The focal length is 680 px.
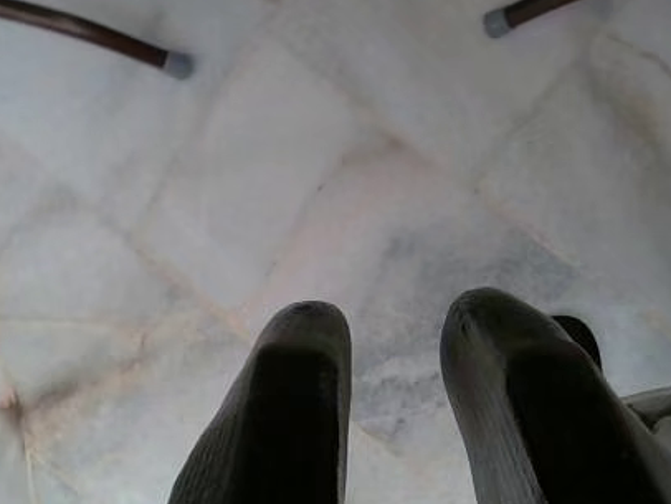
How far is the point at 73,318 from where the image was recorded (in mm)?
712

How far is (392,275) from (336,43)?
0.817 feet

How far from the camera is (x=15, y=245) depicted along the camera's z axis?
0.74 metres

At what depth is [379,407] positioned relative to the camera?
0.65 meters

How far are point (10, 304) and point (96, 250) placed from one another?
4.50 inches

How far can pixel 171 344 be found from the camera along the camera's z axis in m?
0.70

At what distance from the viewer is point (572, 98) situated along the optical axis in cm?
66.1

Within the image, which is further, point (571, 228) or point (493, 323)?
point (571, 228)

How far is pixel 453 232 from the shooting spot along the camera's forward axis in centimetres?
66.2

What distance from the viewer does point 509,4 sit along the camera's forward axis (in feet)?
2.20

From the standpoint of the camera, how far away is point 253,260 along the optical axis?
0.70 m

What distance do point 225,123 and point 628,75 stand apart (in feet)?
1.34

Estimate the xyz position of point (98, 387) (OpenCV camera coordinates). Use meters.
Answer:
(-0.248, 0.143, 0.700)

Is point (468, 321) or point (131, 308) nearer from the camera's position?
point (468, 321)

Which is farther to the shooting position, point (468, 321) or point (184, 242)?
point (184, 242)

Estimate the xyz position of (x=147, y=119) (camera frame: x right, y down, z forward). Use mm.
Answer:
(-199, -139, 721)

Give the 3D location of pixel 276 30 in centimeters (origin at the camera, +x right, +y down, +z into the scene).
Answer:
(-6.2, -23.3, 71.9)

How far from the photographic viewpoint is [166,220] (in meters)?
0.71

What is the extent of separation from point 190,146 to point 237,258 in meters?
0.13

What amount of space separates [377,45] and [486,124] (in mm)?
140

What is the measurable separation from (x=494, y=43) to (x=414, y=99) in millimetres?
98
